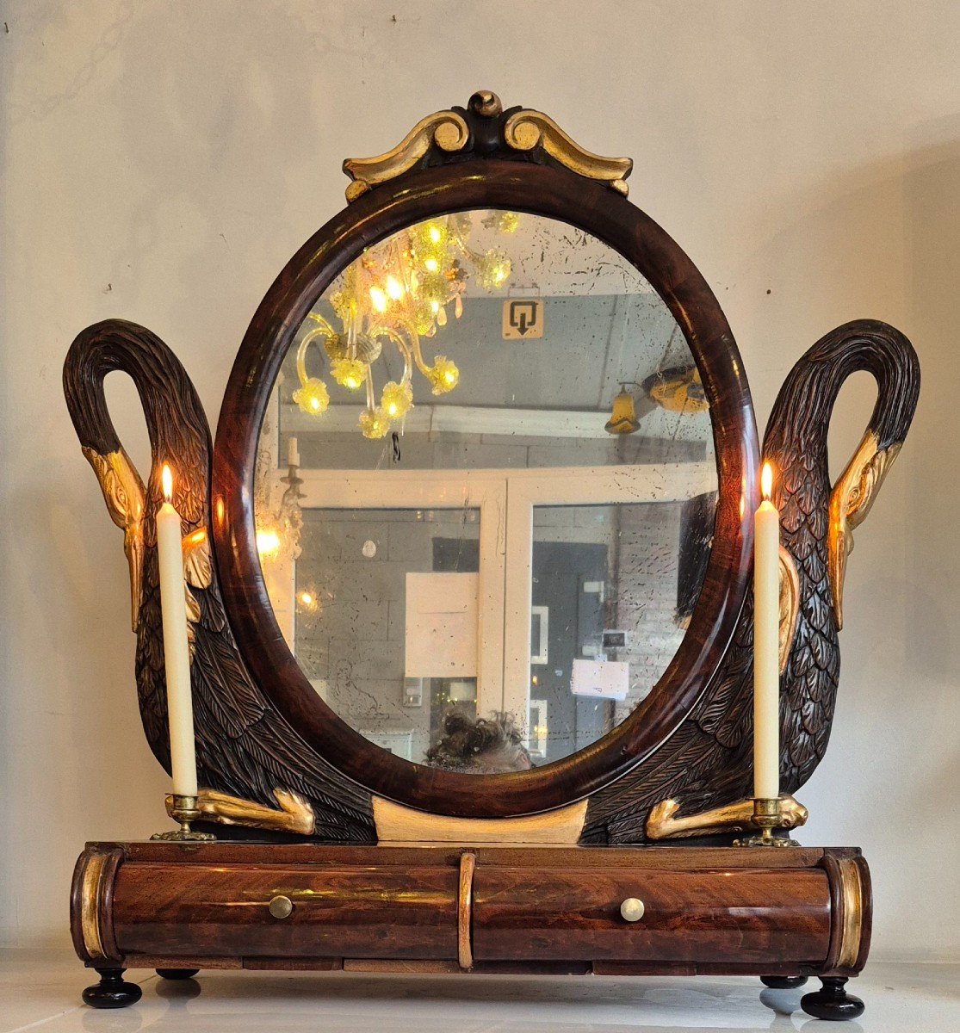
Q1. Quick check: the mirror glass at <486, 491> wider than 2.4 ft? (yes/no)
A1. No

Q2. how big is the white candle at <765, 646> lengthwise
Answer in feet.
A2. 0.9 ft

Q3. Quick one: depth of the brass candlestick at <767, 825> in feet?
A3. 5.0 ft

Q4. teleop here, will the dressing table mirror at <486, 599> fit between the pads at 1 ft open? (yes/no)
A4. No

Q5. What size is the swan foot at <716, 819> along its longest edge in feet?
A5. 0.5 ft

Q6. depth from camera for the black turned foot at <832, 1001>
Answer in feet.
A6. 4.9 ft

